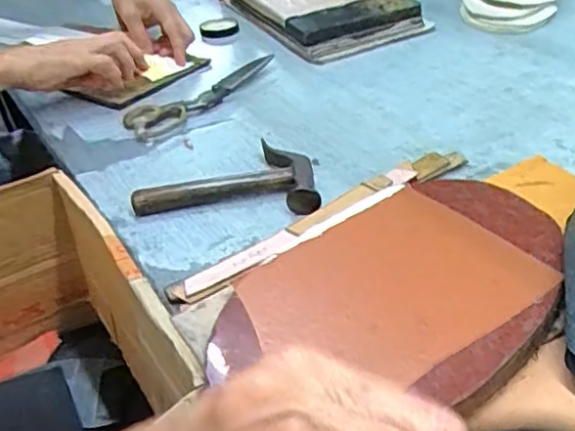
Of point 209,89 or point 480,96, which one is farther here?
point 209,89

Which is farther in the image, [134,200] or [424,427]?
[134,200]

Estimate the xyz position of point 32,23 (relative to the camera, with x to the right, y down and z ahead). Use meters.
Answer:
(-0.397, -0.304, 1.048)

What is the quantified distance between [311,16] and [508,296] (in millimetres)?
590

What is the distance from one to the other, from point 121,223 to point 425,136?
1.097ft

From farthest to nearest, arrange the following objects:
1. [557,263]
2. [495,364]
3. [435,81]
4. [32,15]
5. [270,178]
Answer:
[32,15]
[435,81]
[270,178]
[557,263]
[495,364]

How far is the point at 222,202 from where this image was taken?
1.990 ft

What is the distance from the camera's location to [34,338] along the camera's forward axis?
740 millimetres

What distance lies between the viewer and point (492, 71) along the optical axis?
0.811 meters

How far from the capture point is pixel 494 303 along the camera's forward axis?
422mm

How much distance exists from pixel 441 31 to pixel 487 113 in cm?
28.1

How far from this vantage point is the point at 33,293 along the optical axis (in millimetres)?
713

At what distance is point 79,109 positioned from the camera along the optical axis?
2.597 feet

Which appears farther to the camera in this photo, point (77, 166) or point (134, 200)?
point (77, 166)

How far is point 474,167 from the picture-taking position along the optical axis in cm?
61.7

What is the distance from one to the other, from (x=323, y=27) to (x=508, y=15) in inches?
12.63

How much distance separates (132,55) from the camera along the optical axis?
798 millimetres

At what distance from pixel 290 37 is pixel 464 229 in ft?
1.569

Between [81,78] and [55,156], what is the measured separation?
11.2 cm

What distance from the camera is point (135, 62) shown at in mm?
811

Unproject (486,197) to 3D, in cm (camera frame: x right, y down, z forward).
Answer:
(17.8, -1.6, 52.8)

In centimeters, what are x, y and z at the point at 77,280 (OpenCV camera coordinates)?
(-23.1, 7.2, 73.3)

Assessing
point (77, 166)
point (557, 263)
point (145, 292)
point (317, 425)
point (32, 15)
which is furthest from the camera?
point (32, 15)
